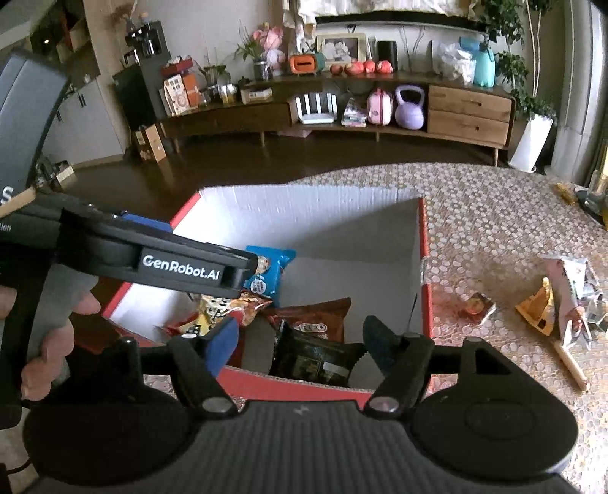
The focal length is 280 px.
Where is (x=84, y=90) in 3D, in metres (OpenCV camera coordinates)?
(-2.253, -1.705, 1.932)

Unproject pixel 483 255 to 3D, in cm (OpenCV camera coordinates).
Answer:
(25.6, 0.3, 34.0)

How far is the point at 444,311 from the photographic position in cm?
29.3

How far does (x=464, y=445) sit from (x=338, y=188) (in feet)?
0.942

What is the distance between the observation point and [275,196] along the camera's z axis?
331 millimetres

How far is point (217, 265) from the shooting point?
0.137 m

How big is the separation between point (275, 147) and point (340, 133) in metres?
0.463

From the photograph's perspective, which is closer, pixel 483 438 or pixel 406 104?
pixel 483 438

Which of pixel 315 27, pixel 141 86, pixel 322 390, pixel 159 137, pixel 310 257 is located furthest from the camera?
pixel 159 137

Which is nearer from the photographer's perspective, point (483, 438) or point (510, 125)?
point (483, 438)

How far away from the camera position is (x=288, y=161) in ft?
5.505

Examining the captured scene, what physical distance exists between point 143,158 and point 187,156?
19.48 inches

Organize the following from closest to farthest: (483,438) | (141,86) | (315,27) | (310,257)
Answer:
1. (483,438)
2. (310,257)
3. (315,27)
4. (141,86)

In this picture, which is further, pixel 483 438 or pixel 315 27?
pixel 315 27

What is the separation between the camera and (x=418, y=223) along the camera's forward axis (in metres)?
0.273

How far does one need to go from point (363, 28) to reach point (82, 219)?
196.5 cm

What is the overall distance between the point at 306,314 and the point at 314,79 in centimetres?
161.6

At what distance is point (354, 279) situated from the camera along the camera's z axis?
345 mm

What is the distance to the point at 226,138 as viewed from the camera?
7.111 feet

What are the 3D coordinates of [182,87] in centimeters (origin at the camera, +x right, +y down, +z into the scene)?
(-93.4, -132.4, 183.9)

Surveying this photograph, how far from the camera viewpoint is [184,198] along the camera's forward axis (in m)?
1.574

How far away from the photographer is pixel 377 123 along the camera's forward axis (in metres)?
1.510

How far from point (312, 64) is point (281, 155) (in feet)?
2.057
